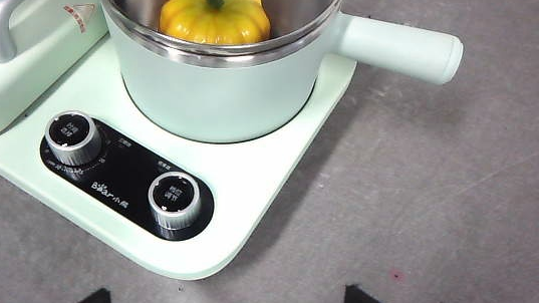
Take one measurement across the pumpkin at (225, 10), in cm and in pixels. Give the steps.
Physical size ≈ 7.3 cm
Endpoints: (163, 5), (266, 14)
Size in the image = √((266 − 163)² + (14 − 5)²) = 103 px
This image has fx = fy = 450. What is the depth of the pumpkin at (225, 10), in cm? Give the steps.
Depth = focal length × physical size / size in the image = 450 × 7.3 / 103 = 31.9 cm
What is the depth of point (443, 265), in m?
0.35
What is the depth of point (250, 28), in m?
0.31
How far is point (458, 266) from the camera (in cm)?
35.0
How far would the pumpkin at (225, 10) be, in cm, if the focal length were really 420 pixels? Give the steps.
Depth = focal length × physical size / size in the image = 420 × 7.3 / 103 = 29.8 cm
